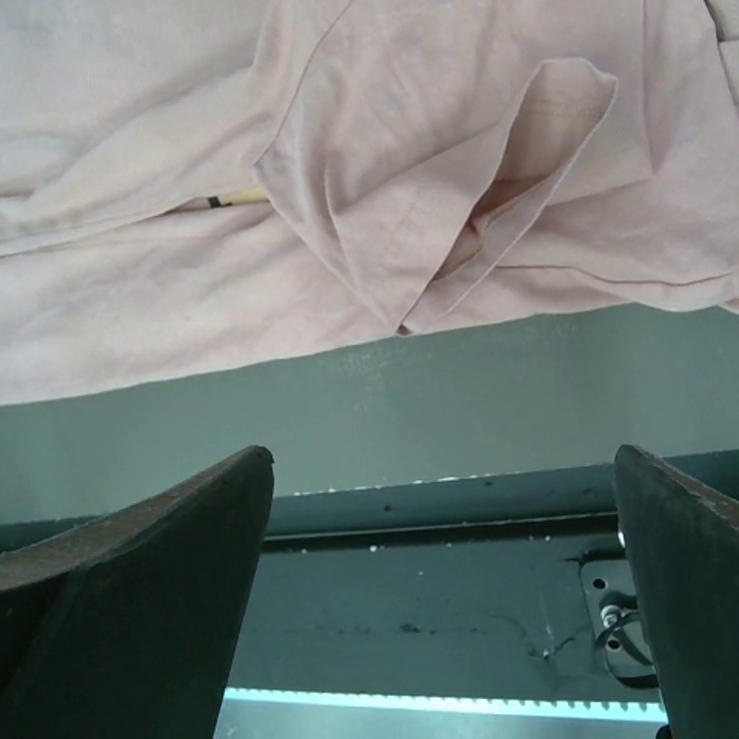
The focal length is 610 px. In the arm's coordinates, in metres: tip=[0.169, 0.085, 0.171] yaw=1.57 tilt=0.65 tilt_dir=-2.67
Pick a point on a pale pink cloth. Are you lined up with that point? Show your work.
Pale pink cloth: pixel (468, 162)
Going straight down, the gripper lands at: (553, 322)
Error right in the image ≈ -0.032 m
Error up in the image ≈ 0.073 m
Image right, in the arm's axes = (cos(yaw), sin(yaw)) = (cos(1.57), sin(1.57)) = (0.001, 1.000)
Image up, in the arm's axes = (-sin(yaw), cos(yaw)) = (-1.000, 0.001)
Move = error right × image right + error up × image up = -0.032 × (0.001, 1.000) + 0.073 × (-1.000, 0.001) = (-0.073, -0.032) m
Target = tip + move = (0.169, 0.085) + (-0.073, -0.032) = (0.096, 0.053) m
Distance to move = √((-0.073)² + (-0.032)²) = 0.080 m
Lined up (within 0.02 m)? 0.080 ≥ 0.02, so no
